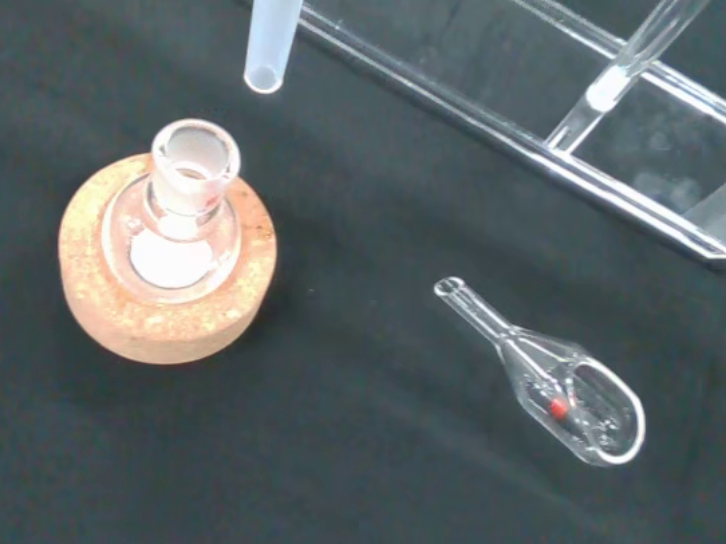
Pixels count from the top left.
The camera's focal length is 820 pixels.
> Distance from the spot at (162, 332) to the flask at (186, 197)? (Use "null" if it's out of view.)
Going straight from the flask at (186, 197) to the spot at (162, 332) covers 5.6 cm.
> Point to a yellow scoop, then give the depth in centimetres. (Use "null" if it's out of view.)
null
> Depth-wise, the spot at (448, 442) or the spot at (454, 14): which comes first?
Of the spot at (454, 14) and the spot at (448, 442), the one nearer the lens is the spot at (448, 442).
